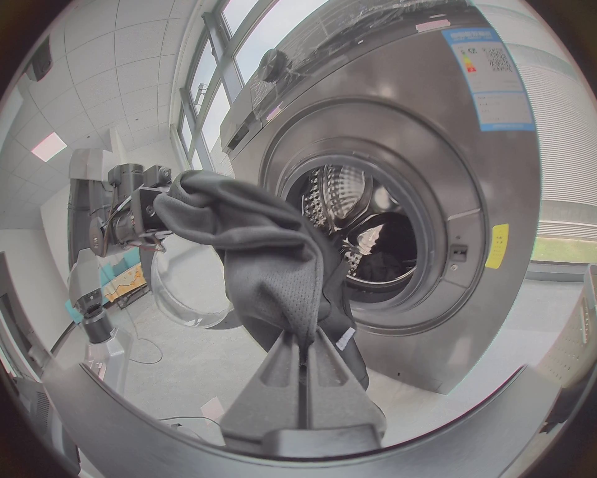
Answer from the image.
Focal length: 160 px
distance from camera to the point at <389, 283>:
32.9 centimetres.
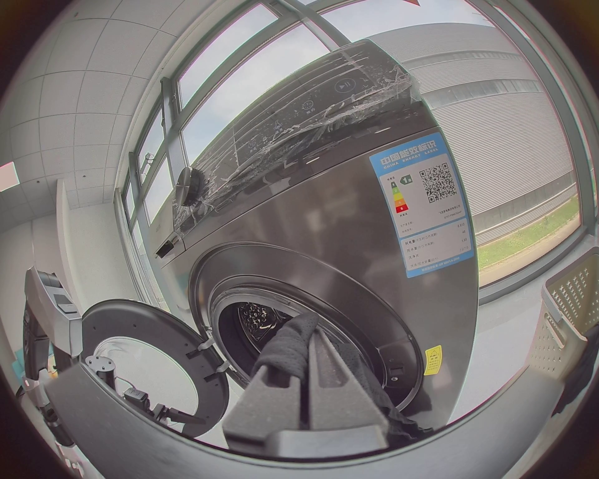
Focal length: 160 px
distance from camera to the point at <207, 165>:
18.7 centimetres.
